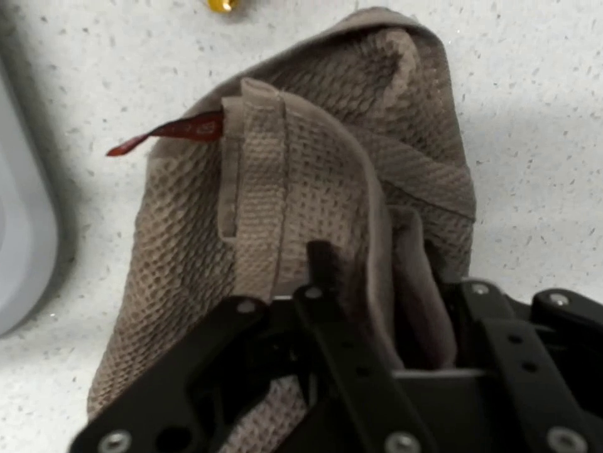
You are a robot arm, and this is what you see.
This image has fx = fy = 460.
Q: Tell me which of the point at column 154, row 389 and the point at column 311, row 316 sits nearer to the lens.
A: point at column 154, row 389
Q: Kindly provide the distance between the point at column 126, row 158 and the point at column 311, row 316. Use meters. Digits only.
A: 0.109
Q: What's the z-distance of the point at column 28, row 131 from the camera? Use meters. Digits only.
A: 0.152
